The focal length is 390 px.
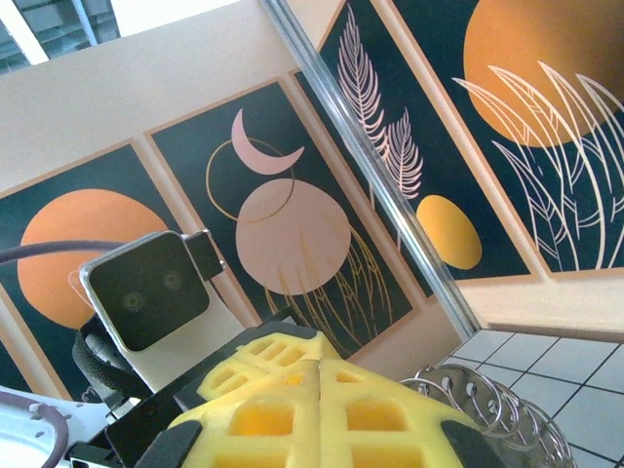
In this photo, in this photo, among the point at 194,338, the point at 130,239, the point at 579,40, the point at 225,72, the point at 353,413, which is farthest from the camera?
the point at 225,72

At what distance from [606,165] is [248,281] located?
0.618 m

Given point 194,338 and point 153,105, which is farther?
point 153,105

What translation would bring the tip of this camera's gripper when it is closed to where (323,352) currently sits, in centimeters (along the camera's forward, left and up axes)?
(3.6, -0.2, -0.4)

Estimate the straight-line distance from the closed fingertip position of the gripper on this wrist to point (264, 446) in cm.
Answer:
3.6

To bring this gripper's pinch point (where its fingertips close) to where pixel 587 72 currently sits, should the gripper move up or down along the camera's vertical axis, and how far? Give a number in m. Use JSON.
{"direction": "up", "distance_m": 0.231}

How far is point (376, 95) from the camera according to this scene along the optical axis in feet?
2.574

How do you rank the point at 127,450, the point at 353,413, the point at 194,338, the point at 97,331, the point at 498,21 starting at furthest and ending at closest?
the point at 498,21 > the point at 97,331 > the point at 194,338 > the point at 127,450 > the point at 353,413

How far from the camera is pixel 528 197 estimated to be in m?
0.608

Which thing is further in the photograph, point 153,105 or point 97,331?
point 153,105

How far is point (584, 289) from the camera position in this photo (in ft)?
1.987

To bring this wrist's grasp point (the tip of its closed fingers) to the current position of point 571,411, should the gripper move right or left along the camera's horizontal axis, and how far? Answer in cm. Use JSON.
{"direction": "right", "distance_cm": 34.2}

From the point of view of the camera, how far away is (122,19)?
7.764 feet

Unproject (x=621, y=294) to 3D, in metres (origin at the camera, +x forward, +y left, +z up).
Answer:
(0.558, -0.453, -0.083)

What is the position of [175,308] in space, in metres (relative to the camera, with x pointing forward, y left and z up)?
(0.170, 0.061, -0.031)

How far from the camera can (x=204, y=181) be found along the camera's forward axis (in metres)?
0.793

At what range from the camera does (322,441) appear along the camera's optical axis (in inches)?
2.32

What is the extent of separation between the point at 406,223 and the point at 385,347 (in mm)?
282

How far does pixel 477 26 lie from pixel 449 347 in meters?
0.663

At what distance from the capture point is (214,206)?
31.21 inches

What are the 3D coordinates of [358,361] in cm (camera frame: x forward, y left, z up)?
(83.0, -10.1, -26.6)

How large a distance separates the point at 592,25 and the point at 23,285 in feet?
2.994

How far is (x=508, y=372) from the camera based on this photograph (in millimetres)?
655

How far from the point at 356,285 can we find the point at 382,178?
9.85 inches

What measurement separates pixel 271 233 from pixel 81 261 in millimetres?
362

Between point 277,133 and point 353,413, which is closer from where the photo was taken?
point 353,413

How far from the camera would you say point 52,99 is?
72.2 cm
